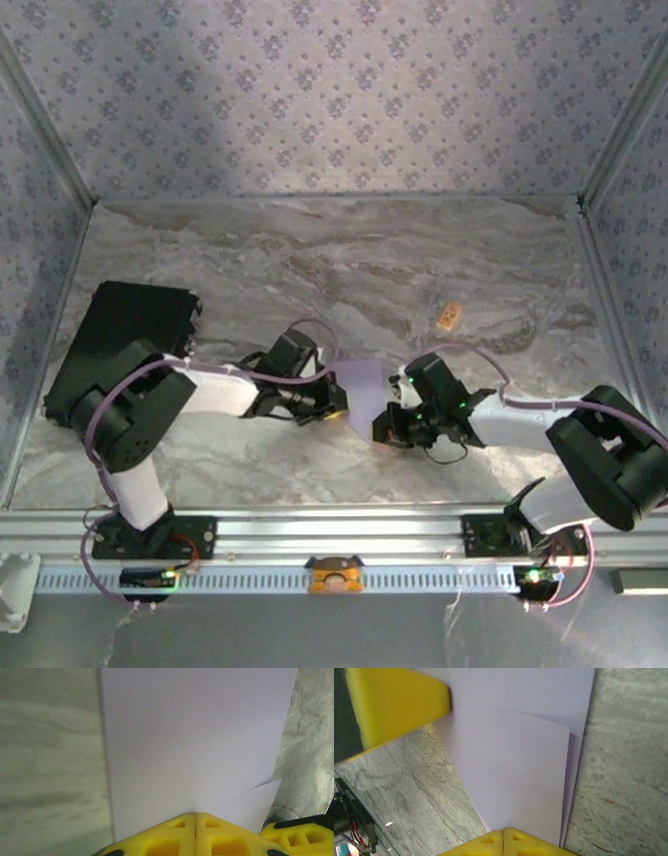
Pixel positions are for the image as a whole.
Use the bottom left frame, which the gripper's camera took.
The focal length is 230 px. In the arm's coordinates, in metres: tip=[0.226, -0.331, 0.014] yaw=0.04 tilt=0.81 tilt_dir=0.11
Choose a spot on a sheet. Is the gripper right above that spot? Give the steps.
Sheet: at (199, 704)
Where the gripper would land: (190, 823)
Gap right in the image ≈ 0.004 m
Gap up in the image ≈ 0.049 m
Image right, in the arm's axes = (cos(yaw), sin(yaw)) = (cos(0.04), sin(0.04)) = (0.999, 0.040)
Image up, in the arm's axes = (-sin(yaw), cos(yaw)) = (-0.040, 0.999)
Move = gap right × image right + gap up × image up = 0.004 × (0.999, 0.040) + 0.049 × (-0.040, 0.999) = (0.002, 0.049) m
New position = tip + move = (0.226, -0.331) + (0.002, 0.049) = (0.228, -0.282) m
Distance to move = √(0.002² + 0.049²) = 0.049 m
Lined up (within 0.02 m)? 0.049 ≥ 0.02, so no
